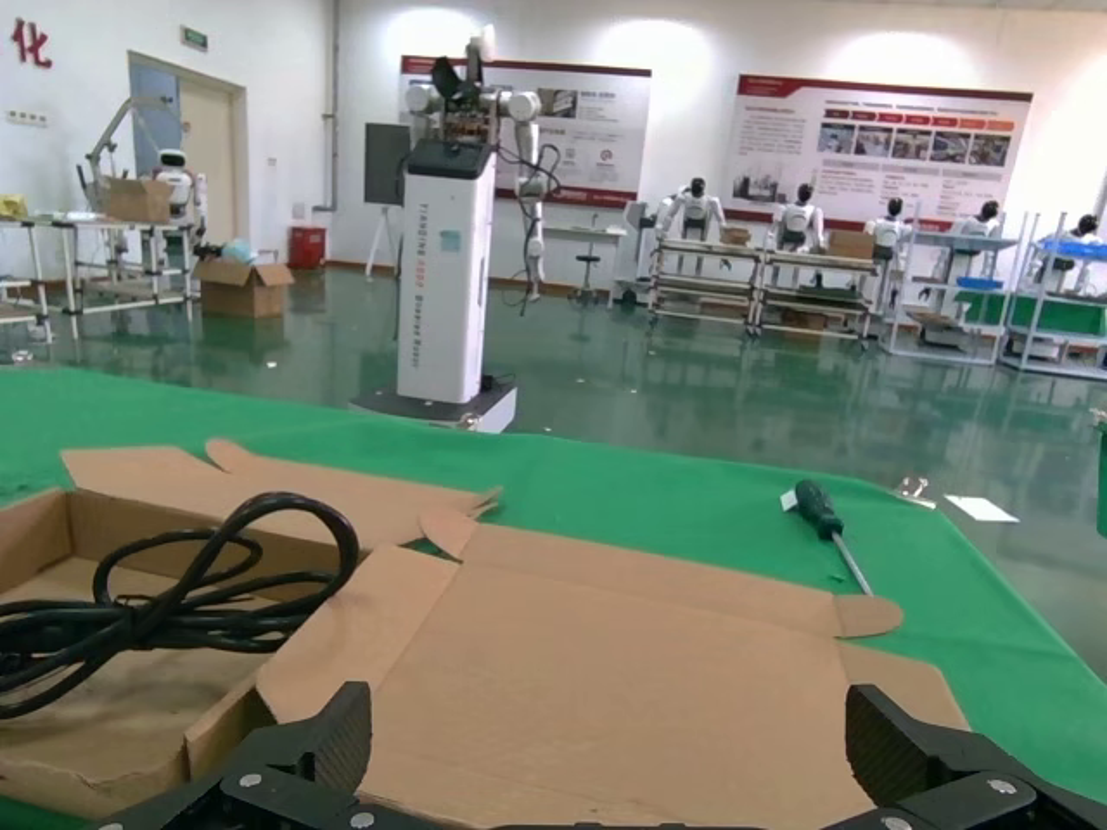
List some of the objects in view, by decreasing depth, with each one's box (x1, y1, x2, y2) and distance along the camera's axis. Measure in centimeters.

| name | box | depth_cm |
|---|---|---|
| red box | [289, 227, 327, 270] | 670.2 |
| wall poster | [400, 57, 652, 208] | 640.4 |
| humanoid robot | [656, 176, 725, 275] | 616.5 |
| humanoid robot | [768, 183, 825, 285] | 613.7 |
| wall poster | [723, 76, 1033, 230] | 608.6 |
| humanoid robot | [865, 197, 908, 304] | 594.4 |
| metal workbench | [880, 220, 1026, 365] | 592.9 |
| humanoid robot | [929, 201, 1003, 320] | 586.7 |
| metal workbench | [1000, 214, 1107, 380] | 570.2 |
| green exit sign | [182, 26, 209, 52] | 556.3 |
| humanoid robot | [154, 149, 208, 246] | 509.3 |
| metal workbench | [0, 216, 199, 337] | 486.5 |
| white mobile robot | [353, 28, 554, 432] | 257.0 |
| green screwdriver | [794, 479, 873, 595] | 64.8 |
| open cardboard box | [0, 448, 486, 818] | 34.0 |
| coiled black cable | [0, 493, 360, 719] | 33.8 |
| open cardboard box | [0, 443, 963, 828] | 33.7 |

